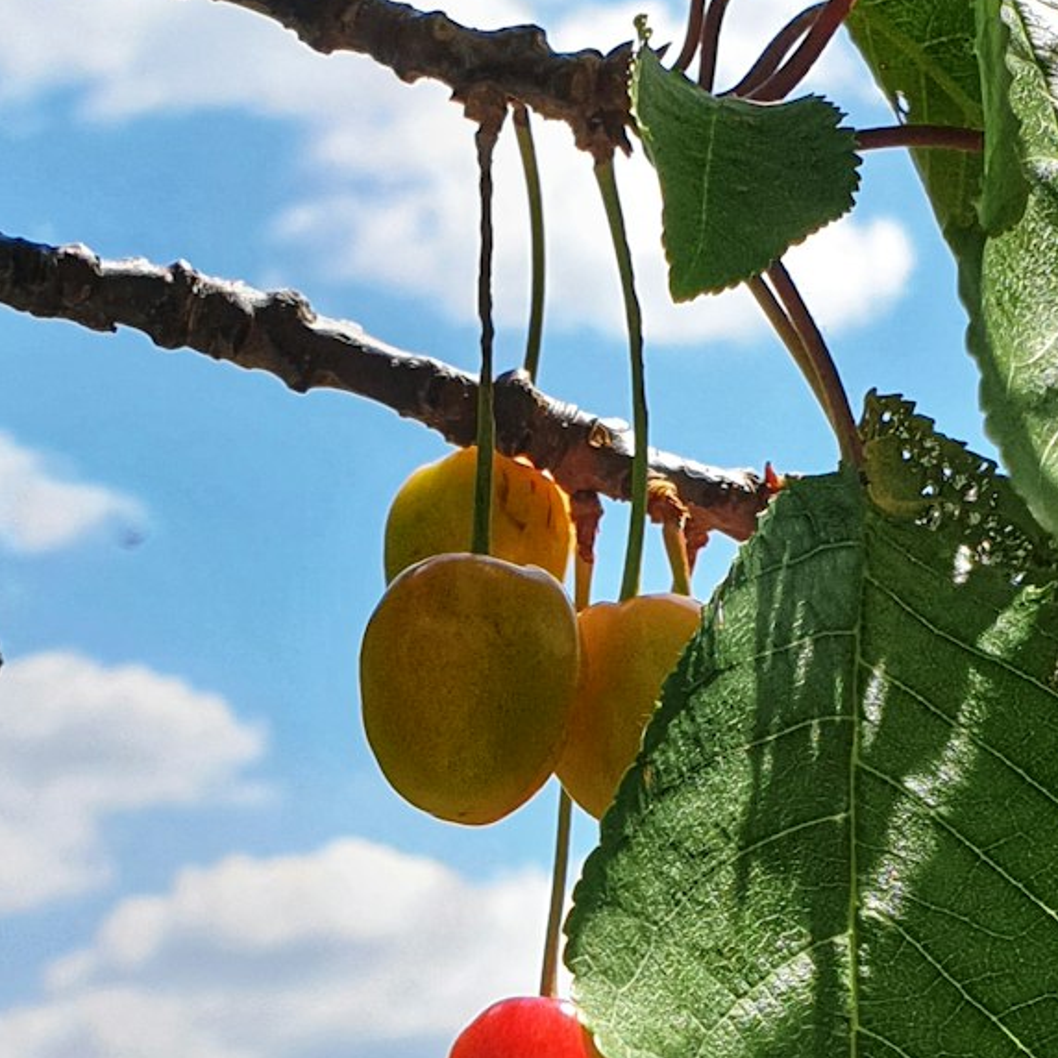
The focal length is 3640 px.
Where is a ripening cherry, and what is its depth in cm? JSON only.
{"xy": [470, 683], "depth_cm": 28.3}
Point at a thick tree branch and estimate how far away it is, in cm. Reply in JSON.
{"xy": [248, 337], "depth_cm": 31.2}
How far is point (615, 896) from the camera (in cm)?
22.5
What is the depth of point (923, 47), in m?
0.259
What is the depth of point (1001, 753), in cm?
22.9
